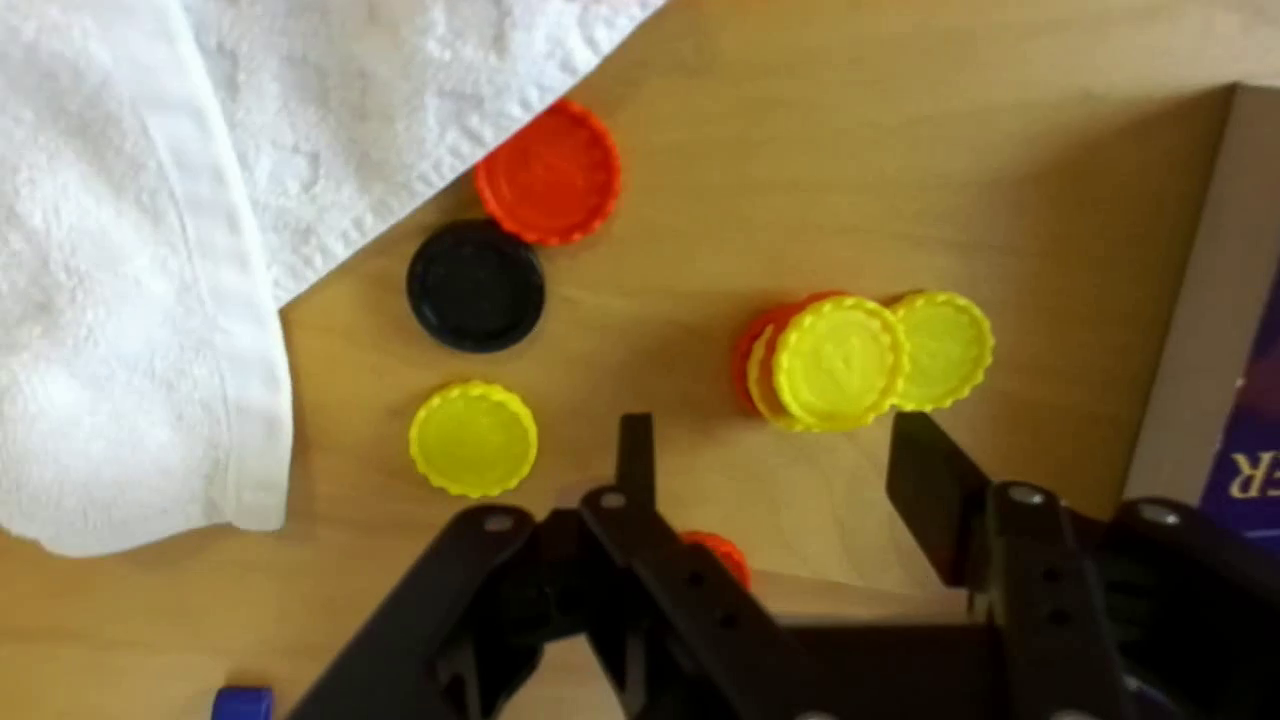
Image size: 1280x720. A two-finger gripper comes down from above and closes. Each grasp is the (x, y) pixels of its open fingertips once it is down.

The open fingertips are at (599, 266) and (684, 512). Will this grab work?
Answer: No

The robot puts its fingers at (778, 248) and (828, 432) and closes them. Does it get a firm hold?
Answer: Yes

